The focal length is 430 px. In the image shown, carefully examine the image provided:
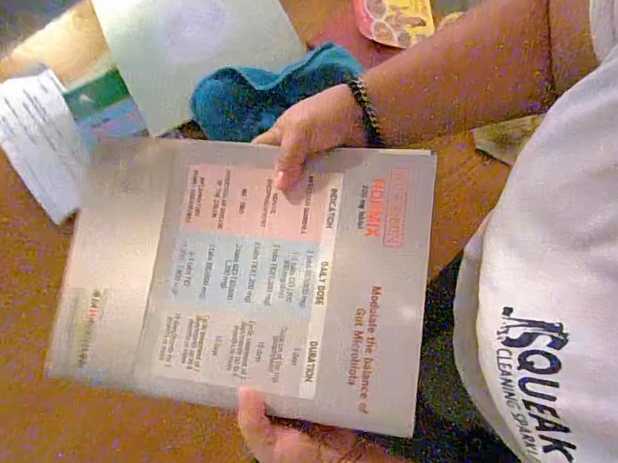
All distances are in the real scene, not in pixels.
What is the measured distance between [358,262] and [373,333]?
5.4 centimetres

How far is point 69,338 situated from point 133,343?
61mm

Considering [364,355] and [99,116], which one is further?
[99,116]

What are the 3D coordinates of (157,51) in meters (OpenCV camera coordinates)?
(-0.180, -0.216, 0.552)

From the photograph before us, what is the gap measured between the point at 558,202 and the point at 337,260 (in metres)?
0.16

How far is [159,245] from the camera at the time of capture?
0.37m

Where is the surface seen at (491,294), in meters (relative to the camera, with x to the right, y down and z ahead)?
(0.123, 0.043, 0.280)

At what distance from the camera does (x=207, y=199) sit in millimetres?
367

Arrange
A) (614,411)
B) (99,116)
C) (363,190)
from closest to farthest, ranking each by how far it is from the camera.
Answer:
(614,411)
(363,190)
(99,116)

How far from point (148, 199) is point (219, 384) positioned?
0.17 m

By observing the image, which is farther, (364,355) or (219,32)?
(219,32)

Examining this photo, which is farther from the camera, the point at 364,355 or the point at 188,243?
the point at 188,243

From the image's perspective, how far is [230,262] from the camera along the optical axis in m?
0.35

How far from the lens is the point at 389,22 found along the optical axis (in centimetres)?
54.3

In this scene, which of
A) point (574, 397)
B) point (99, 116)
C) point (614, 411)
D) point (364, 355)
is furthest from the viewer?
point (99, 116)

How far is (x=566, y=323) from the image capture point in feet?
0.72

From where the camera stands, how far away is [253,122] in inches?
19.62

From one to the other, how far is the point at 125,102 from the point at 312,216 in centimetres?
32.0

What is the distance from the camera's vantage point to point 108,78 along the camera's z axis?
1.799 feet

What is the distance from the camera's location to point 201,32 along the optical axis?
551 millimetres

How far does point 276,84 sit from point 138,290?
27.1 centimetres

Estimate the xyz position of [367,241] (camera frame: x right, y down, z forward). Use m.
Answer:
(0.045, 0.008, 0.329)

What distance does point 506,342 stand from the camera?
0.25 meters
